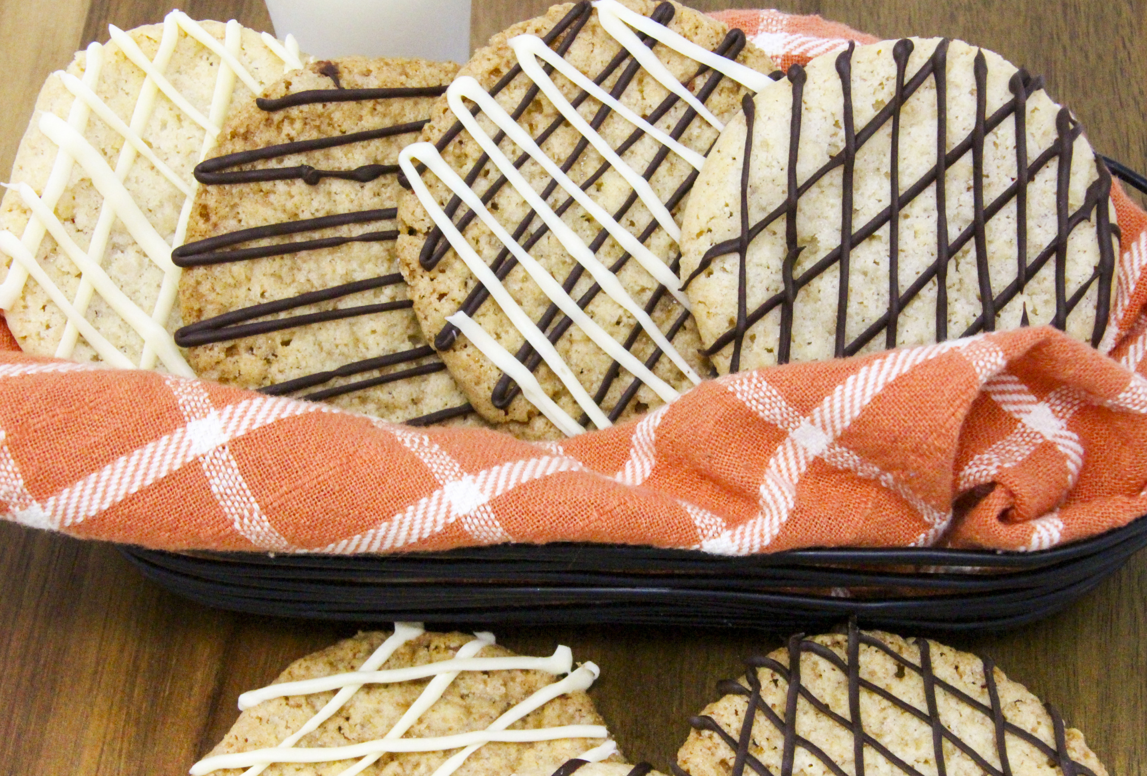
The picture puts the round cookie at 898,227 at a depth of 248 mm.
Depth comparison of point 1144,452 and point 367,278: the farther is point 367,278.
In camera coordinates, point 497,240 has a depth of 262 mm.
A string stretched from point 497,240 to the round cookie at 898,227 would measure 70 mm.
